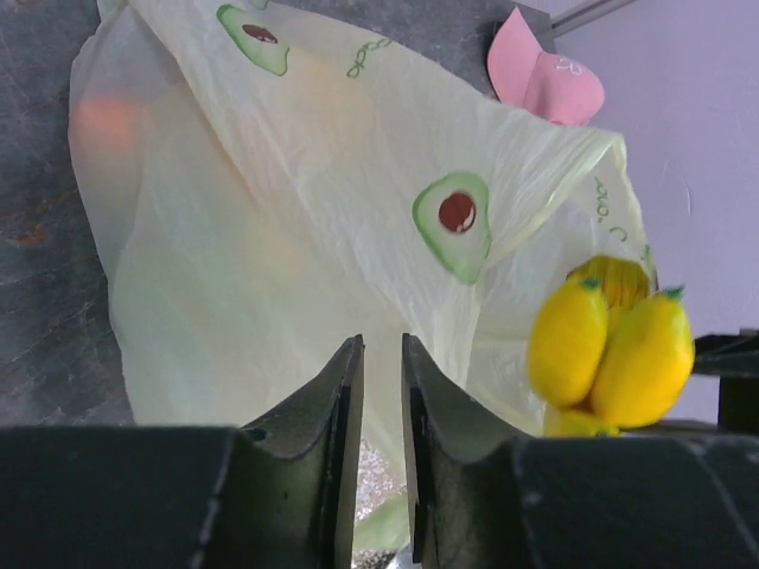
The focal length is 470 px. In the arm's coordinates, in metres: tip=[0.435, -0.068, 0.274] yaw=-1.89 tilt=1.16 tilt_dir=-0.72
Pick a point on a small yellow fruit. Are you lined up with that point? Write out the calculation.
Small yellow fruit: pixel (567, 337)
Where the gripper would land if it went straight down: (151, 345)
Gap right in the image: about 0.098 m
Gap up in the image: about 0.003 m
Image right, in the arm's axes = (cos(yaw), sin(yaw)) = (cos(-1.89), sin(-1.89)) = (-0.314, -0.949)
Image up, in the arm's axes = (-sin(yaw), cos(yaw)) = (0.949, -0.314)
Move = gap right * image right + gap up * image up = 0.098 * (-0.314, -0.949) + 0.003 * (0.949, -0.314) = (-0.028, -0.094) m
Target = tip + move = (0.435, -0.068) + (-0.028, -0.094) = (0.407, -0.162) m
Length of the move = sqrt((-0.028)^2 + (-0.094)^2) = 0.098 m
Lined up (within 0.02 m)? 0.098 >= 0.02, so no
